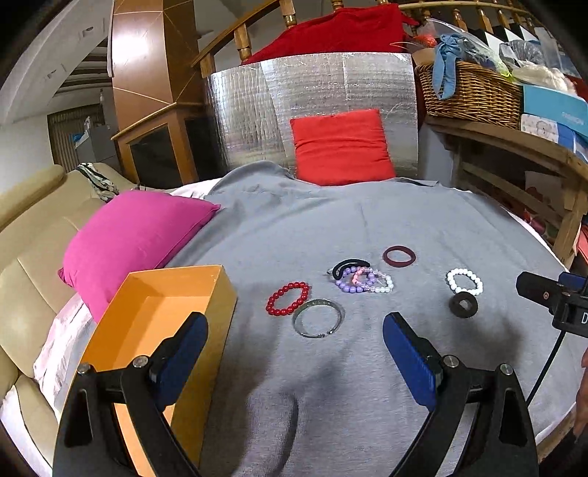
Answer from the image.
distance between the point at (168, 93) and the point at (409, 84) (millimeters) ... 1065
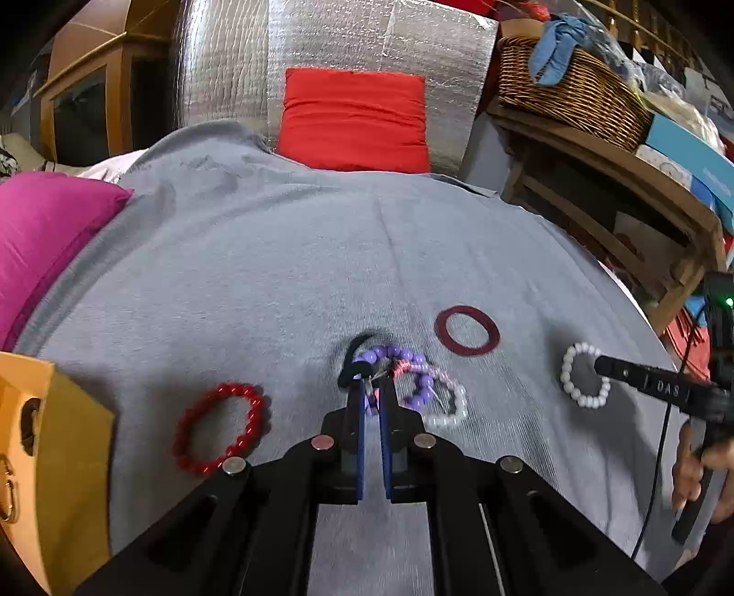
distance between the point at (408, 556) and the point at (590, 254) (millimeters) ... 632
